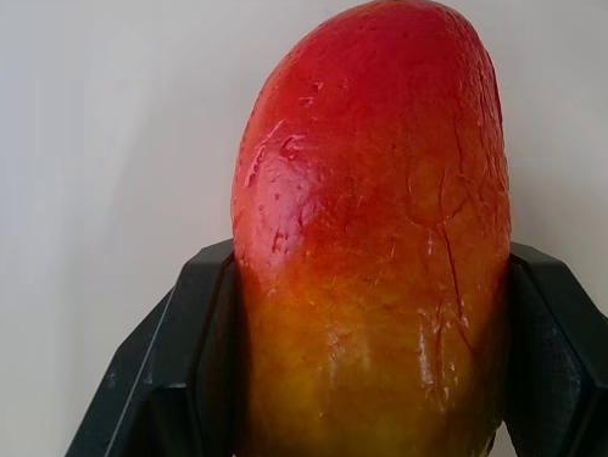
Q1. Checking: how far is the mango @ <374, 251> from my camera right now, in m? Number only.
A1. 0.065

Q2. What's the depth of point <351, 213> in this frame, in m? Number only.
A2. 0.066

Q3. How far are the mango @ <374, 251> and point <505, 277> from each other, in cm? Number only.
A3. 2.3

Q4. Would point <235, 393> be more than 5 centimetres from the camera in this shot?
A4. Yep

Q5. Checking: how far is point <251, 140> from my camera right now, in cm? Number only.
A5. 8.0

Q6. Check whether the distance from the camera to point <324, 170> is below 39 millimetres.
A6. Nope

